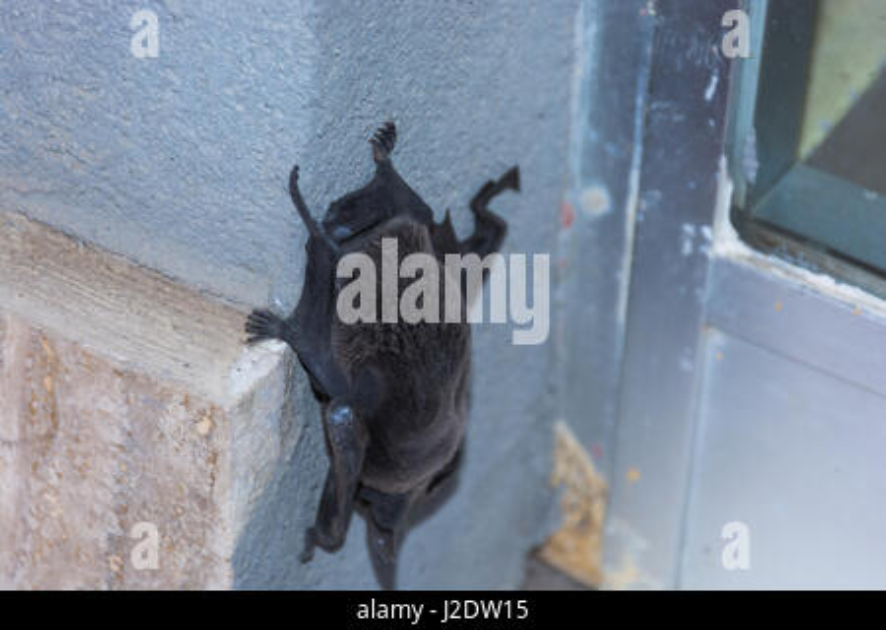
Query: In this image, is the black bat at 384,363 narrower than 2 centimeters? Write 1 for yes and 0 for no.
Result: 0
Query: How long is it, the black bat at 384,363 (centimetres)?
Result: I'd put the black bat at 384,363 at 11.0 centimeters.
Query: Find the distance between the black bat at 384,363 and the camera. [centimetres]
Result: The camera is 42.2 centimeters from the black bat at 384,363.
